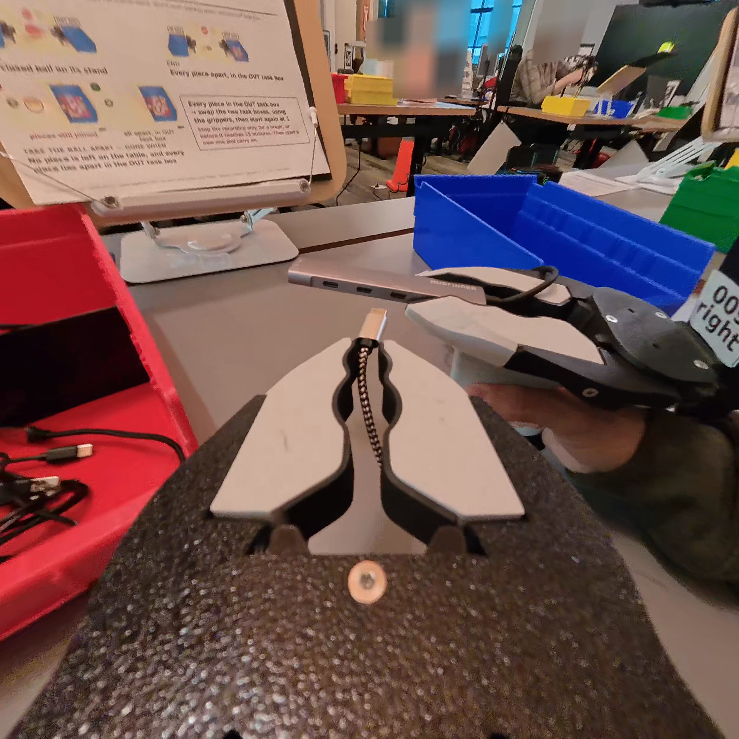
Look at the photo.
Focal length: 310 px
<question>depth of pixel 17,692</question>
<answer>The depth is 136 mm.</answer>
<question>Pixel 431,568 is how far from pixel 731,39?</question>
<answer>Around 1217 mm, point to point.</answer>
<question>What's the depth of pixel 431,568 in this frame?</question>
<answer>I'd say 51 mm.</answer>
<question>Compute the depth of pixel 314,526 in camera coordinates.</question>
<answer>Depth: 70 mm.</answer>
<question>How far back from the lens is pixel 723,1?</question>
<answer>I'd say 3633 mm.</answer>
<question>Which is farther from the spot the photo was taken from, pixel 731,39 or pixel 608,217?</question>
<answer>pixel 731,39</answer>
<question>Give the depth of pixel 188,287 relative to the camera.</question>
<answer>About 382 mm from the camera.</answer>
